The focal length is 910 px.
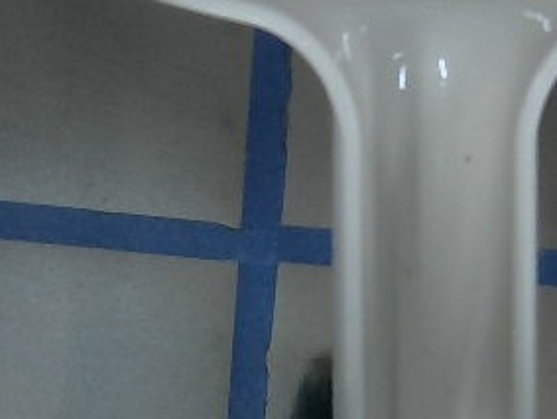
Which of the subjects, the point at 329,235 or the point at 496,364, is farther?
the point at 329,235

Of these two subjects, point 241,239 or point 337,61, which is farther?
point 241,239

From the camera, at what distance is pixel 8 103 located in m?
0.219

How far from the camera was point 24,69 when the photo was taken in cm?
21.6

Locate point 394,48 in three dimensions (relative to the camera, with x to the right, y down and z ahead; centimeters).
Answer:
(1.8, -2.6, 14.4)

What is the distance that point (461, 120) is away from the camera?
14.2cm

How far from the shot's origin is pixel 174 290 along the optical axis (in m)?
0.231

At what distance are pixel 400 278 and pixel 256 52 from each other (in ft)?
0.283

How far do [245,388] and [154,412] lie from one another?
25mm

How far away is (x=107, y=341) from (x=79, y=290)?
15 millimetres

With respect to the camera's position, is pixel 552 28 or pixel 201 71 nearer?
pixel 552 28

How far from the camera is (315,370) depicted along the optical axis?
23.5 cm

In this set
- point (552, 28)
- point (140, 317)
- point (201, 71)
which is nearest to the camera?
point (552, 28)

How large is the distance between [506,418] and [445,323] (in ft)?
0.057

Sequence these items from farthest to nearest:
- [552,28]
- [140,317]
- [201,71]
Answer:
[140,317], [201,71], [552,28]

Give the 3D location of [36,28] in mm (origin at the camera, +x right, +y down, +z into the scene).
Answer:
(-54, -41, 213)

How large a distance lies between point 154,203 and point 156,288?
0.073 feet

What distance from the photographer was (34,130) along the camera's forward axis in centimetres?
22.1

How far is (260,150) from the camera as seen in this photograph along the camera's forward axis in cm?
21.8

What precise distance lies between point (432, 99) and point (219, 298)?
104mm

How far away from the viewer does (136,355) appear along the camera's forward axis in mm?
238

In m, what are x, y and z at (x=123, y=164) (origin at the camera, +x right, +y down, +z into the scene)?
(-0.037, -0.011, 0.222)

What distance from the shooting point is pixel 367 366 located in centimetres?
14.0
